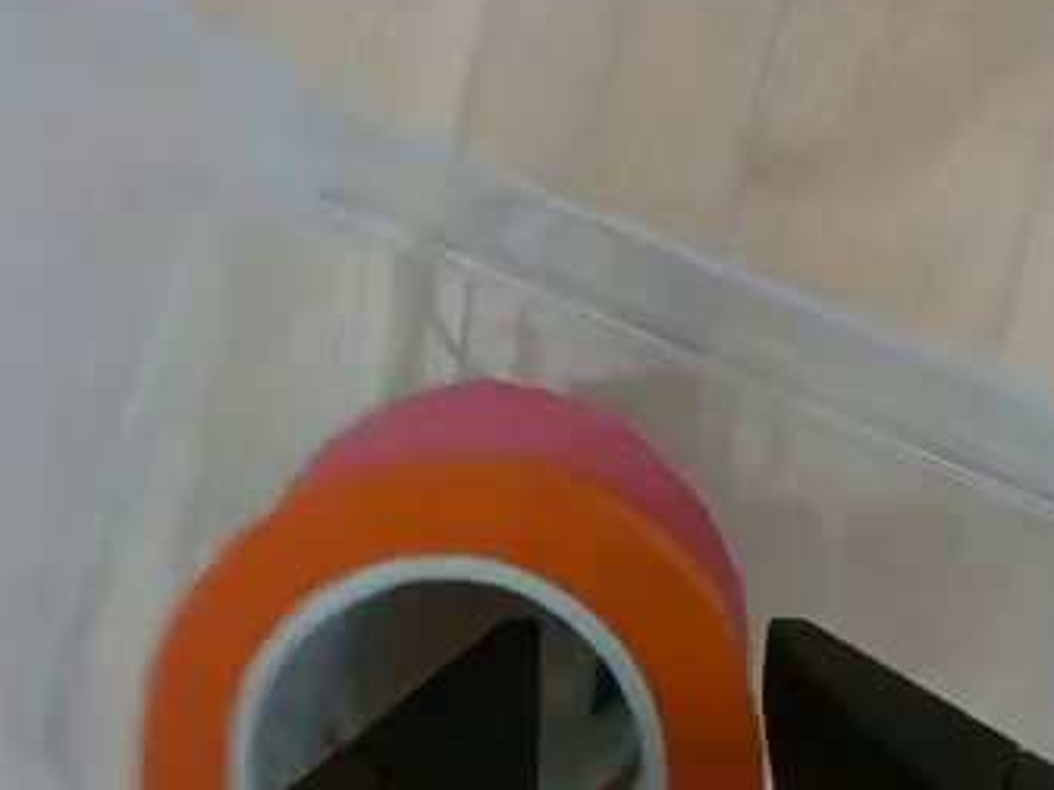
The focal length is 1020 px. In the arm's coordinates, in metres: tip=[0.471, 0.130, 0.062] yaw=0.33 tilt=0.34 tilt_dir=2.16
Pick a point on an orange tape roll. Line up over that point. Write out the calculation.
Orange tape roll: at (516, 525)
Going straight down, the gripper lands at: (648, 664)
Gap right in the image ≈ -0.013 m
Gap up in the image ≈ 0.016 m
Image right, in the arm's axes = (cos(yaw), sin(yaw)) = (cos(0.33), sin(0.33)) = (0.946, 0.324)
Image up, in the arm's axes = (-sin(yaw), cos(yaw)) = (-0.324, 0.946)
Move = gap right * image right + gap up * image up = -0.013 * (0.946, 0.324) + 0.016 * (-0.324, 0.946) = (-0.017, 0.011) m
New position = tip + move = (0.471, 0.130) + (-0.017, 0.011) = (0.454, 0.141) m
Length of the move = sqrt((-0.017)^2 + 0.011^2) = 0.02025 m
Lined up before moving (within 0.02 m)? 0.02025 >= 0.02, so no
